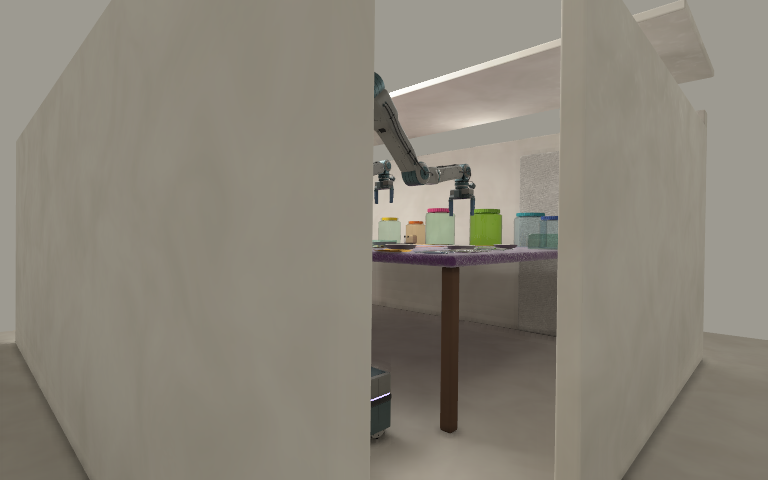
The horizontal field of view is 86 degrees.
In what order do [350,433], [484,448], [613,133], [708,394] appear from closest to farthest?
[350,433] < [613,133] < [484,448] < [708,394]

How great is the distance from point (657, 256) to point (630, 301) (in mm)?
453

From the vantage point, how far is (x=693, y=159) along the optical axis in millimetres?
2431

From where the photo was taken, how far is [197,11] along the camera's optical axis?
29.94 inches

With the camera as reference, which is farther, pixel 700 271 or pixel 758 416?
pixel 700 271

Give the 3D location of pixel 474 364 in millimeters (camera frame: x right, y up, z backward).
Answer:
(586, -807, -2674)

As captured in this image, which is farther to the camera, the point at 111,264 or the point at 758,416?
the point at 758,416

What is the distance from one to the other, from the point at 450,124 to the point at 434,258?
9.088 ft

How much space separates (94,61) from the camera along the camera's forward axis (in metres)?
1.324

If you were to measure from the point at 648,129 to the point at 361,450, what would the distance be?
167.2 cm

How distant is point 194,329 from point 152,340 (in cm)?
24.3

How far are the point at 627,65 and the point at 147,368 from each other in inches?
66.10

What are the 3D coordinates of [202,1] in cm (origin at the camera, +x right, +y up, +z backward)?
(-32.8, 43.1, -74.5)

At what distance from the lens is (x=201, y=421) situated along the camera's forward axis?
0.746 m

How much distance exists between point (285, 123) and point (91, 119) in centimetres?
117.1

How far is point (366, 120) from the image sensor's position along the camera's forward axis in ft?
1.709

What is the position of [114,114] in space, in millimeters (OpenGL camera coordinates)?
(-756, 352, -1157)

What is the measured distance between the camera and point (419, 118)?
393.1cm

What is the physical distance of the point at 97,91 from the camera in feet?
4.251

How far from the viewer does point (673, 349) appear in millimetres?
2058

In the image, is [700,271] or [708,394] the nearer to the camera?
[708,394]

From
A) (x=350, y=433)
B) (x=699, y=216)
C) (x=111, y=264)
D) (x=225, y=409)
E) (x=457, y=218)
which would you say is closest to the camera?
(x=350, y=433)

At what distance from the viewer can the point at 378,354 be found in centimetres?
287.6
